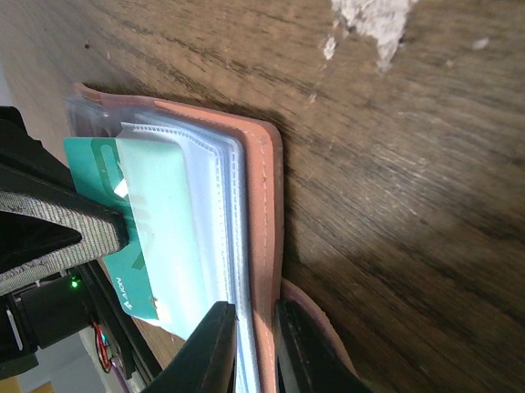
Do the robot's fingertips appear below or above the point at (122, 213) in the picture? below
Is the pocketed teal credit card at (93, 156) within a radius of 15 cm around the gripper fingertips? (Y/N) Y
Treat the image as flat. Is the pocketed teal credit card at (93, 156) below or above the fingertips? above
